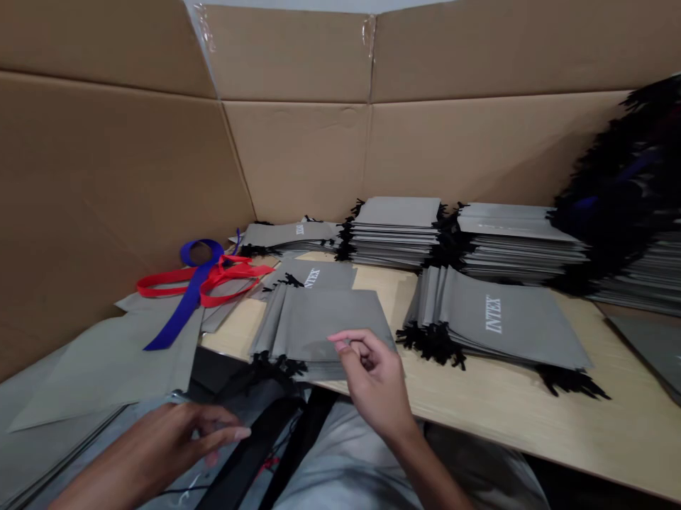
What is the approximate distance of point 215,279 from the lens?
18.16 inches

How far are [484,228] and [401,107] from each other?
1.453ft

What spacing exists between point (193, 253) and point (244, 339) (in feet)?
0.989

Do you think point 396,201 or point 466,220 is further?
point 396,201

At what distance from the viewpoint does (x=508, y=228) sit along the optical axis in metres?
0.463

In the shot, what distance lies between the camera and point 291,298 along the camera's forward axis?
0.402 metres

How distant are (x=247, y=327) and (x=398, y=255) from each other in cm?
36.2

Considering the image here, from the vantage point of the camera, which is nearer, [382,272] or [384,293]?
[384,293]

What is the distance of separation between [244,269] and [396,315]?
35.9cm

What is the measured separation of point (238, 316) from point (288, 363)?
0.524 ft

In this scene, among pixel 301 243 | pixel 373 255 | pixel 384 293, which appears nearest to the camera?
pixel 384 293

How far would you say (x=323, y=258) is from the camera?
589 millimetres

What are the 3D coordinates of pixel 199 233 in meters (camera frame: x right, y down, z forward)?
(-0.327, -0.067, 0.507)

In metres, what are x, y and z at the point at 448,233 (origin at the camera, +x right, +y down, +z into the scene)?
(0.212, -0.056, 0.445)

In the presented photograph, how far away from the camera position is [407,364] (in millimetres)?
330

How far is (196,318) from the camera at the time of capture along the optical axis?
1.256 feet

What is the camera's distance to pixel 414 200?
574 mm

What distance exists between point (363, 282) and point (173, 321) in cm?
36.3

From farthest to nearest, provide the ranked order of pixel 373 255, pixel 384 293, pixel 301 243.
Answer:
pixel 301 243
pixel 373 255
pixel 384 293

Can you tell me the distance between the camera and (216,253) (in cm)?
52.1

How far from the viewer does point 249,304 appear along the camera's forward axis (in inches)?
17.01

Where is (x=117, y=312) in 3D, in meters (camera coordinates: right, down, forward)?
(-0.400, 0.136, 0.391)
